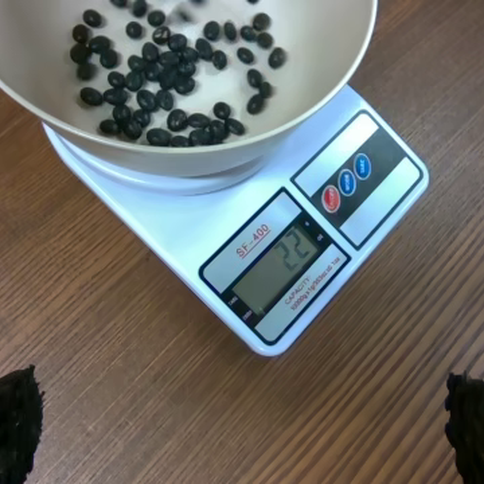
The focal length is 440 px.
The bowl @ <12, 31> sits 18.9 cm from the gripper's fingertips.
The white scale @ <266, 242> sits 14.4 cm from the gripper's fingertips.
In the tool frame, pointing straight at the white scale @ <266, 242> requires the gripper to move down.
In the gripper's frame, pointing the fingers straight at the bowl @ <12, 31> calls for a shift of 10.5 cm to the left and 7.2 cm up.
